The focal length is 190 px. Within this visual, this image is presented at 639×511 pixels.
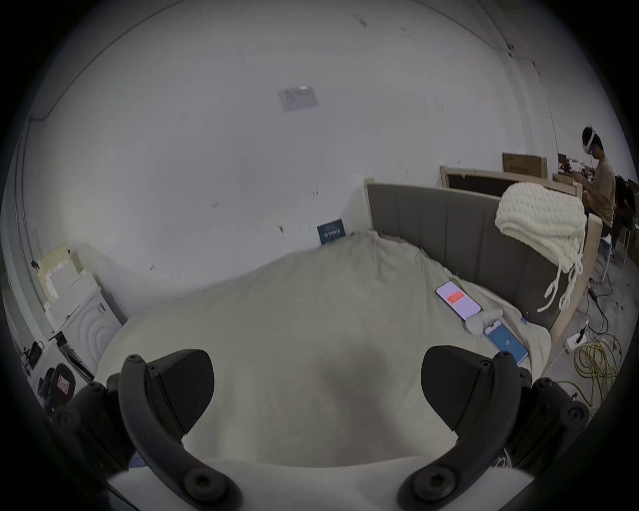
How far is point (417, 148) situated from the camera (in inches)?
47.86

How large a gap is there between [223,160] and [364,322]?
1114 millimetres

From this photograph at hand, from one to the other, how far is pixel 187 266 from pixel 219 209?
0.46m

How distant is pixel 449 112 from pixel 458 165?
1.744ft

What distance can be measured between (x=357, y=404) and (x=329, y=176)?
1163 millimetres

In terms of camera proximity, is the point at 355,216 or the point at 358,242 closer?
the point at 358,242

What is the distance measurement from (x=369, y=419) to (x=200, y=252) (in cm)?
123.4

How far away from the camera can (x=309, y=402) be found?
369 millimetres

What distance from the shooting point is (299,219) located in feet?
3.90

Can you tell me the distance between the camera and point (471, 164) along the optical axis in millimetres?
1402

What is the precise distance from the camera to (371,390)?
1.191 ft

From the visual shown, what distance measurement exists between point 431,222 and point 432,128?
1189 millimetres

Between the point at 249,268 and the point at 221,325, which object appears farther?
the point at 249,268

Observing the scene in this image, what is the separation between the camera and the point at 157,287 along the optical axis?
1.05m

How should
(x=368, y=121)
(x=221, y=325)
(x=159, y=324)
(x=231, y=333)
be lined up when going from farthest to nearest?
(x=368, y=121)
(x=159, y=324)
(x=221, y=325)
(x=231, y=333)

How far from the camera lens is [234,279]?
110.0 centimetres

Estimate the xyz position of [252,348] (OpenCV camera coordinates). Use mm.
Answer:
(-224, 310, 558)

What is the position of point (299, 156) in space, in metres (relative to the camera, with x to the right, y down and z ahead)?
(-0.123, -0.610, 1.048)

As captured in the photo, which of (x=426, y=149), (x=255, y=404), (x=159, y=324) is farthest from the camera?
(x=426, y=149)

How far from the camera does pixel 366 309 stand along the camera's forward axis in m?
0.60

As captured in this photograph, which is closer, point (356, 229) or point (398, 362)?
point (398, 362)

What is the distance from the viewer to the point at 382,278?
2.358ft

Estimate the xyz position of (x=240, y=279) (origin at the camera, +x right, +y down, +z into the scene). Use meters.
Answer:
(-0.482, 0.141, 1.083)
